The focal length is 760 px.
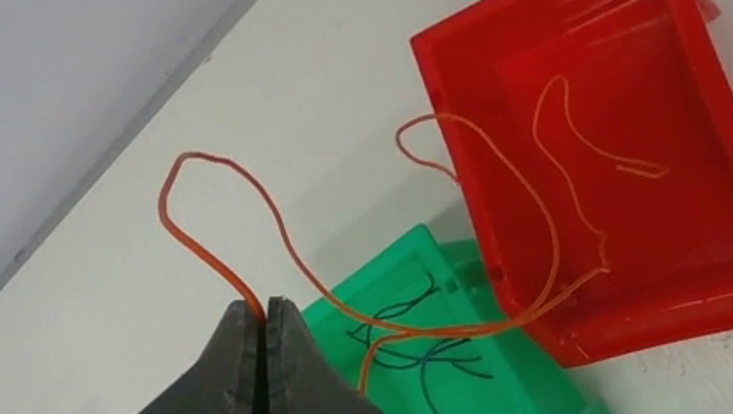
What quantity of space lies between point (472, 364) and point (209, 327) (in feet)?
0.70

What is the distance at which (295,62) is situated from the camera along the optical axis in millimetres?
518

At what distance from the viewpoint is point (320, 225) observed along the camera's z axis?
1.679ft

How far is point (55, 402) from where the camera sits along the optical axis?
2.208 ft

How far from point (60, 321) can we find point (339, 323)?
0.35 meters

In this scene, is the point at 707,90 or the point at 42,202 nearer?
the point at 707,90

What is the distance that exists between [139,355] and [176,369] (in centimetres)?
4.4

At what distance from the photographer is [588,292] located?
0.42 meters

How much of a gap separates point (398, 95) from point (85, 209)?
0.32 metres

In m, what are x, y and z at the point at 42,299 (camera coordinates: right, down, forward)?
(-0.304, 0.086, 0.677)

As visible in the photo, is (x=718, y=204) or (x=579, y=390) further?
(x=579, y=390)

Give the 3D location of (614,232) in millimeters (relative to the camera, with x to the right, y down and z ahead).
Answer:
(127, 13, 411)

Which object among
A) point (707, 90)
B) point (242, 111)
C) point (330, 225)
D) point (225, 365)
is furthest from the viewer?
point (242, 111)

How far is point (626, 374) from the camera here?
0.41 metres

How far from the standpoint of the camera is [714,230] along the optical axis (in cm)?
38.8

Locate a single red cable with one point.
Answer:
[207,157]

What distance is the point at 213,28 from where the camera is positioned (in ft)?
1.82

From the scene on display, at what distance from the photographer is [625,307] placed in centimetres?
37.6
